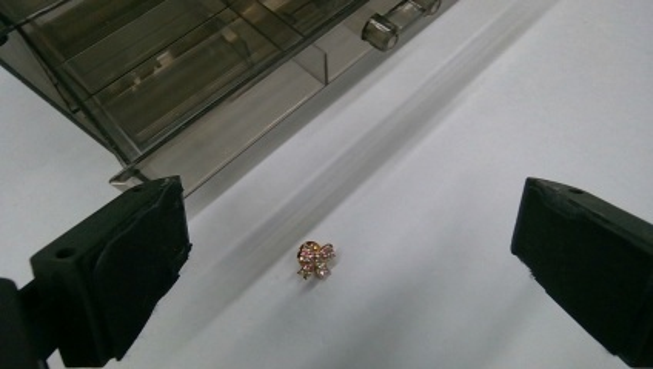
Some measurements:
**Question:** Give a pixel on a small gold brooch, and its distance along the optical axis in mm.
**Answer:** (314,259), 133 mm

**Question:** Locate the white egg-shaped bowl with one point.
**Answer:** not in this picture

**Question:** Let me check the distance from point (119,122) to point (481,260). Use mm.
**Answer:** 163

